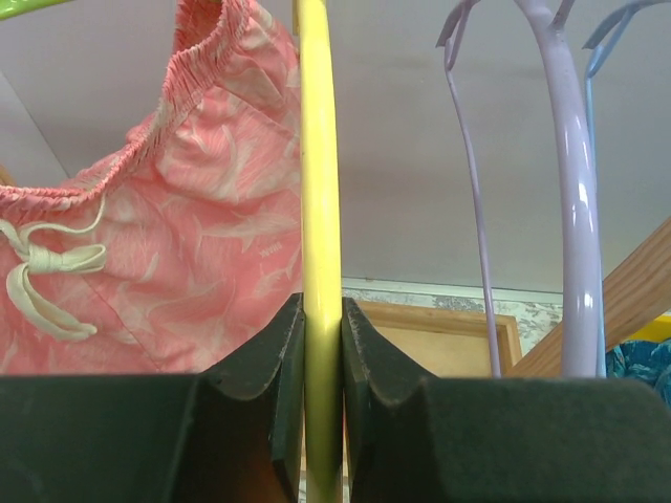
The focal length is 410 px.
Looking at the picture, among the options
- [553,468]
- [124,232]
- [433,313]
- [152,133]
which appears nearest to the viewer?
[553,468]

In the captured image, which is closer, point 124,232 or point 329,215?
point 329,215

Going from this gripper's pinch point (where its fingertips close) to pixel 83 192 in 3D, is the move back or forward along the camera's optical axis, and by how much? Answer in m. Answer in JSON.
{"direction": "forward", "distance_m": 0.081}

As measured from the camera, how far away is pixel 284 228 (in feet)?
1.291

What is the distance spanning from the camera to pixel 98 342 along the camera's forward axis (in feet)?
1.086

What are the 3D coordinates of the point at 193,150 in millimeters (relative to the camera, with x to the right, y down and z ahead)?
(-92, -72, 282)

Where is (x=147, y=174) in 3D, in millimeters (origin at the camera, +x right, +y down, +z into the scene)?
(-121, -54, 275)

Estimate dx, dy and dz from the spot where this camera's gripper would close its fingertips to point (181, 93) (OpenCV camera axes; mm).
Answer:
(-87, -116, 98)

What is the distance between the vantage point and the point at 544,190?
514 mm

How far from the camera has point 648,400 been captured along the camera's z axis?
3.3 centimetres

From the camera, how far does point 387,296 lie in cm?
68.0

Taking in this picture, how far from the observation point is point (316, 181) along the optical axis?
131 millimetres

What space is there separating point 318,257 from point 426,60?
13.41 inches

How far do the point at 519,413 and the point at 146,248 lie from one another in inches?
12.62

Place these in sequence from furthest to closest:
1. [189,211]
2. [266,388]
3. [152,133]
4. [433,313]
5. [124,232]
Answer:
[433,313]
[189,211]
[124,232]
[152,133]
[266,388]

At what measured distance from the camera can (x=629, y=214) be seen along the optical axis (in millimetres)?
538

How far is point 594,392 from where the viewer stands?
0.108 ft

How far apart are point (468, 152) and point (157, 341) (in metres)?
0.387

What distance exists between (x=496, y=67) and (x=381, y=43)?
0.114m

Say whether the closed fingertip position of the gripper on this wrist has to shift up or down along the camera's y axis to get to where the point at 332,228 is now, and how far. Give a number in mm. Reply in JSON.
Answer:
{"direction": "up", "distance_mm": 26}

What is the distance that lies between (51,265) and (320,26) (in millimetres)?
206

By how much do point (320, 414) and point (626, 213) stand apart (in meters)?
0.592

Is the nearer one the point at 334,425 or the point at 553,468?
the point at 553,468

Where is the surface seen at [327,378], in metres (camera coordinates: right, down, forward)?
(0.000, 0.034, 0.113)

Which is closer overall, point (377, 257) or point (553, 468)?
point (553, 468)

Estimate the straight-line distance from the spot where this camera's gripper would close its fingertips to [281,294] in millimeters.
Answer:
300

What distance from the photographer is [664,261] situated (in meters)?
0.280
